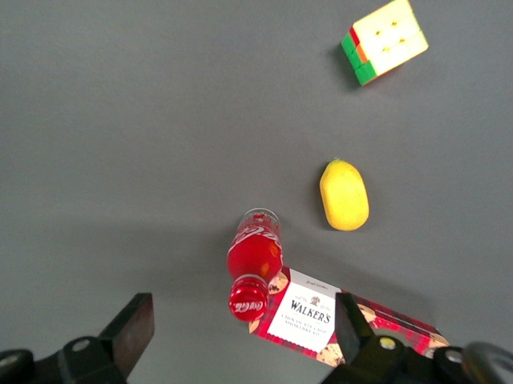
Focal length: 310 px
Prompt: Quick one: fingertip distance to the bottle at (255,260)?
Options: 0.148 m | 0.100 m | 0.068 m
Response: 0.100 m

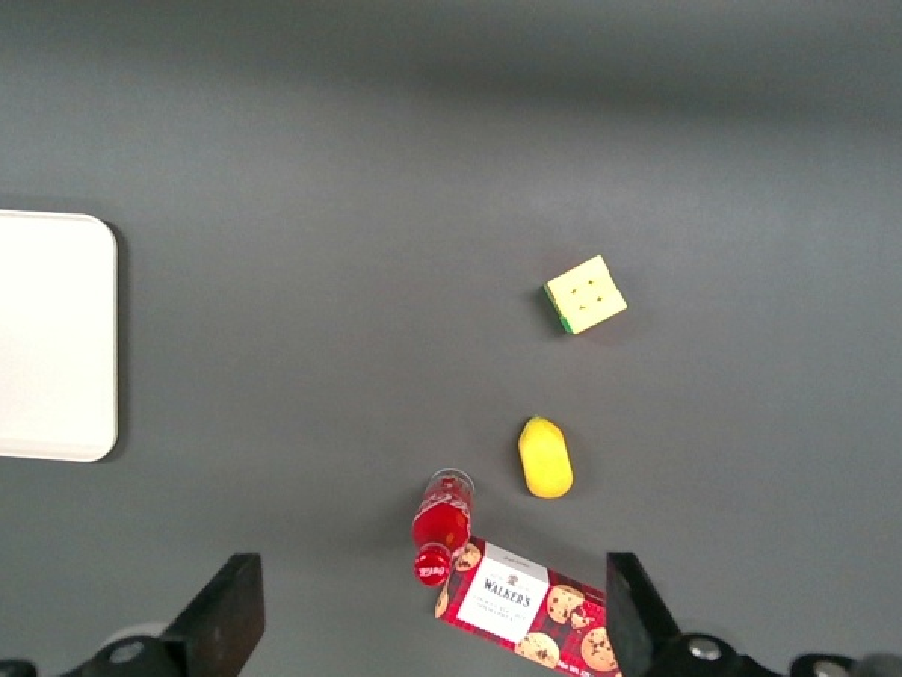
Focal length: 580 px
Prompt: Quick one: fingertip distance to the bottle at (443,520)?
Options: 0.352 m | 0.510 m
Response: 0.352 m

